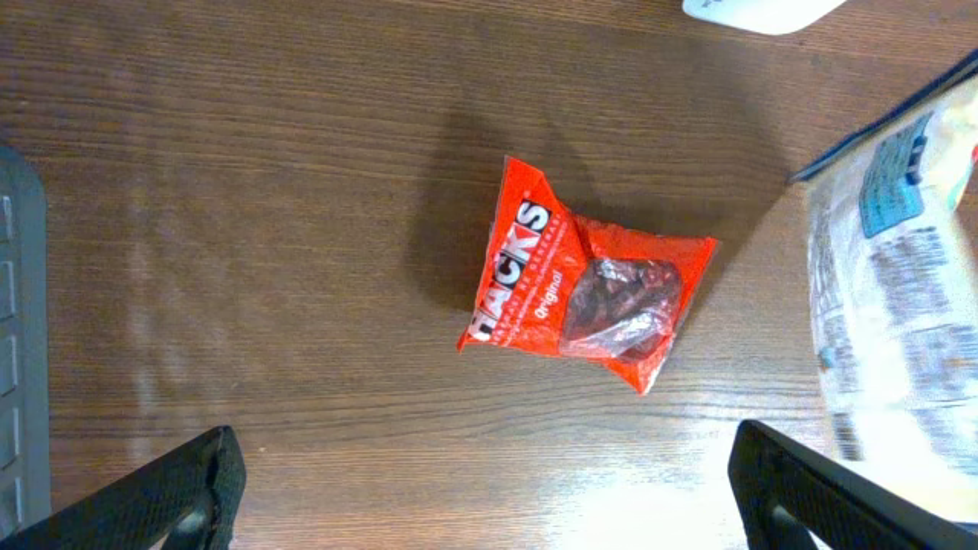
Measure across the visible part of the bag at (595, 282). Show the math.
Actual size ≈ 13.3 cm
Edges: (486, 254), (686, 307)
Size in the image = √((686 − 486)² + (307 − 254)²) = 207 px
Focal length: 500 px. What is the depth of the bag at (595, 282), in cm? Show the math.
Distance from the camera = focal length × actual size ÷ size in the image = 500 × 13.3 ÷ 207 = 32.1 cm
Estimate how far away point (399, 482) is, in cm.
33.4
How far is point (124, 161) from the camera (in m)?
0.281
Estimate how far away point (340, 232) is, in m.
0.308
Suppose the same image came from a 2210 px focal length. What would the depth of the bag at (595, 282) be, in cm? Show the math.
Distance from the camera = focal length × actual size ÷ size in the image = 2210 × 13.3 ÷ 207 = 142.0 cm
